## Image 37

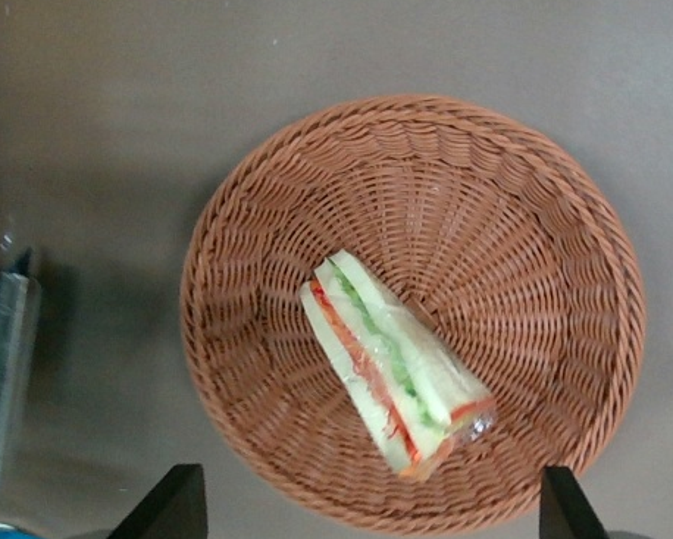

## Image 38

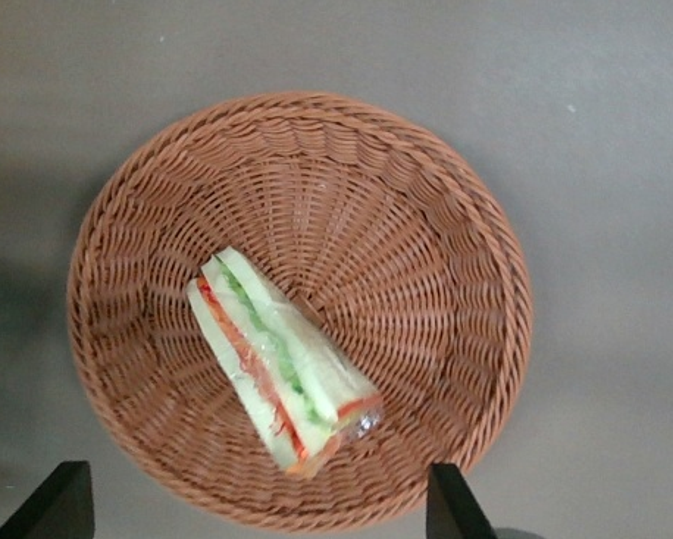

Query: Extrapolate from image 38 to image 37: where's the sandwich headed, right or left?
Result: right
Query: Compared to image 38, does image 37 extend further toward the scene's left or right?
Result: left
